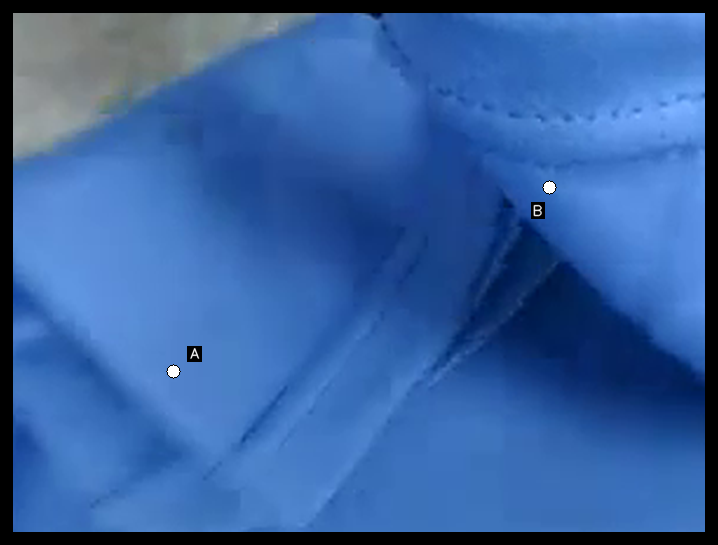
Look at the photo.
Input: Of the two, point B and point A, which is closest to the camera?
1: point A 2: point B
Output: 2
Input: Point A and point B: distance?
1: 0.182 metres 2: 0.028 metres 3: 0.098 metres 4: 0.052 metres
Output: 3
